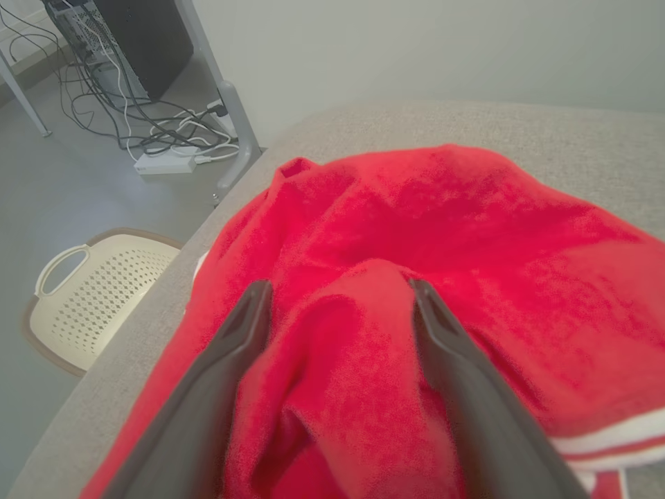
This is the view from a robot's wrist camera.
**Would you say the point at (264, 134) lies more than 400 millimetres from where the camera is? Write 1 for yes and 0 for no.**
1

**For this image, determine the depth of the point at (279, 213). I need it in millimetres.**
Around 155 millimetres

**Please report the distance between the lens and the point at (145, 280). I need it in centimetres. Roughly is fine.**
Around 73 centimetres

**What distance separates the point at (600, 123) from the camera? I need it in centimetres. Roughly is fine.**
Around 25 centimetres

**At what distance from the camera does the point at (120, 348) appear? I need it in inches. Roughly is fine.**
Around 8 inches

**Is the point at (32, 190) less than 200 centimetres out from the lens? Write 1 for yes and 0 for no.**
1

